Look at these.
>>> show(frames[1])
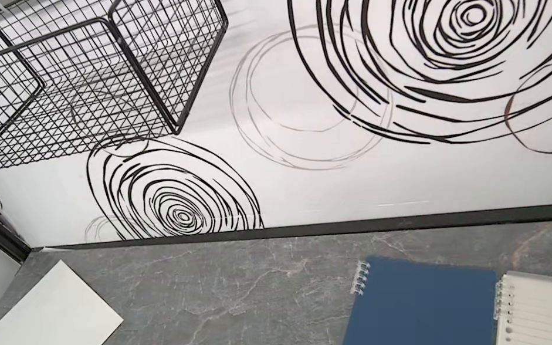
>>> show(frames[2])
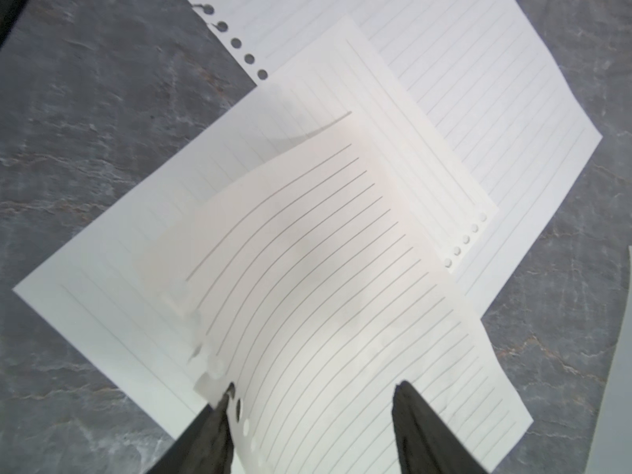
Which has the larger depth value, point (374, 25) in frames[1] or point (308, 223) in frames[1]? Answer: point (308, 223) in frames[1]
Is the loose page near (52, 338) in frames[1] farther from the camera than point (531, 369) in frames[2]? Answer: yes
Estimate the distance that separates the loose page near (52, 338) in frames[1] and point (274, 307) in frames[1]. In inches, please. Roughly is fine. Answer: 15 in
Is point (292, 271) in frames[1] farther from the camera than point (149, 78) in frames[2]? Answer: yes
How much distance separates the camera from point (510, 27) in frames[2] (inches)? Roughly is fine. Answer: 7 in
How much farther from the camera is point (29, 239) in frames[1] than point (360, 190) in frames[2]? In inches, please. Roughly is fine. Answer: 27 in
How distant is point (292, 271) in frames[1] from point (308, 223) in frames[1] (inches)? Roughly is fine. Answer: 4 in
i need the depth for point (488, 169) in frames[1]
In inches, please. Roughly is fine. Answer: 19 in
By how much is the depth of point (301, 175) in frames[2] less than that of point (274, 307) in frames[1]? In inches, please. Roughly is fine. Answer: 15 in
